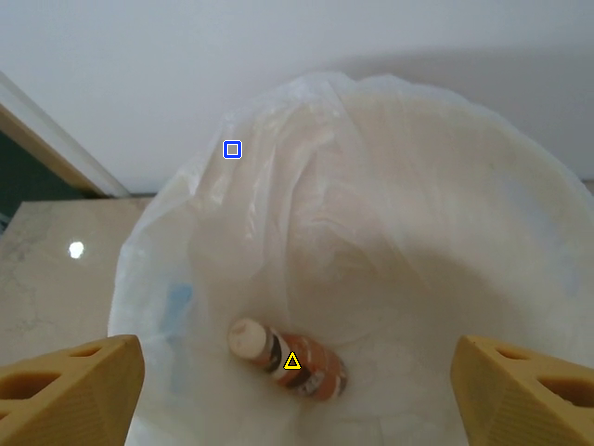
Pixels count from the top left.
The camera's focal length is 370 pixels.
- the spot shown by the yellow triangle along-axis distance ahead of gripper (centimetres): 18.5
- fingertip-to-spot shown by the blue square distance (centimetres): 20.3
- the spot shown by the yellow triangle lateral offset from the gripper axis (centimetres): 0.5 to the left
